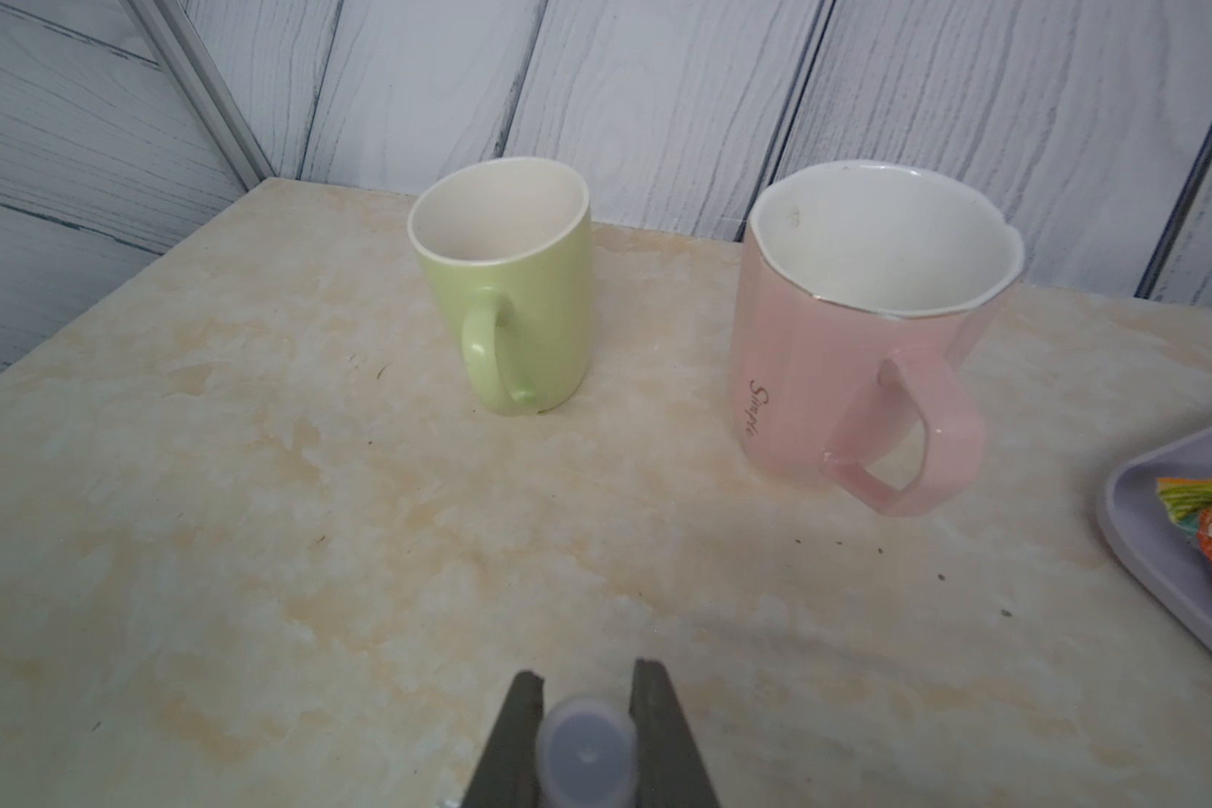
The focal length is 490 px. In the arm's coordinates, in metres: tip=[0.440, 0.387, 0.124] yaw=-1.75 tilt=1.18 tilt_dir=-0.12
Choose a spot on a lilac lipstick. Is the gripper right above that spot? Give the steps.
Lilac lipstick: at (581, 755)
Going straight down, the gripper lands at: (614, 761)
Offset right in the picture ≈ 0.002 m
Offset up in the picture ≈ -0.014 m
Picture right, in the arm's axes = (cos(yaw), sin(yaw)) = (cos(-1.75), sin(-1.75)) = (-0.178, -0.984)
Picture up, in the arm's axes = (-sin(yaw), cos(yaw)) = (0.984, -0.178)
Move = offset right × picture right + offset up × picture up = 0.002 × (-0.178, -0.984) + (-0.014) × (0.984, -0.178) = (-0.014, 0.001) m
New position = tip + move = (0.440, 0.387) + (-0.014, 0.001) = (0.426, 0.388) m
Length of the move = √((-0.014)² + 0.001²) = 0.014 m
Lined up (within 0.02 m)? 0.014 < 0.02, so yes
